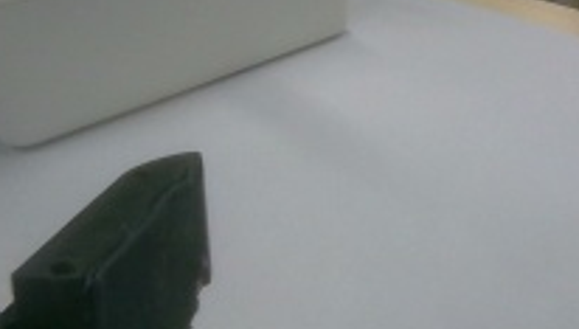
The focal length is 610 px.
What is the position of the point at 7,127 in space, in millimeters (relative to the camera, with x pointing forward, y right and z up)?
(384, -163, 22)

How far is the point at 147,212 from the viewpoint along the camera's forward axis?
0.080 m

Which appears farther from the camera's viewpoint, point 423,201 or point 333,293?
point 423,201

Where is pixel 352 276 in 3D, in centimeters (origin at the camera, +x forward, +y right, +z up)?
(27.2, 2.9, -5.0)

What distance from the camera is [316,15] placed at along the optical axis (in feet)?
1.506

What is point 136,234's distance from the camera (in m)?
0.075

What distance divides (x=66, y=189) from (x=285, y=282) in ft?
0.494

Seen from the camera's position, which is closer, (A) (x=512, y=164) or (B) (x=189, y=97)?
(A) (x=512, y=164)

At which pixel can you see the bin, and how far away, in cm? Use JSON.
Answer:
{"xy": [130, 7], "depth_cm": 38.2}

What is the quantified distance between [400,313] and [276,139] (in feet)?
0.508

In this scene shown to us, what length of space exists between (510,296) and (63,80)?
28.2cm

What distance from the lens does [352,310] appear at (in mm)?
256

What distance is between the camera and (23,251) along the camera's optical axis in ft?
1.038

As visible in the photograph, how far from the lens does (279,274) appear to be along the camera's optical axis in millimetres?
280

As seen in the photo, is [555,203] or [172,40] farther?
[172,40]

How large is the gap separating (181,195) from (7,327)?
0.087ft

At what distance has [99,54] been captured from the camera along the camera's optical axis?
38.6 centimetres

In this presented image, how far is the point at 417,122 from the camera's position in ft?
1.215
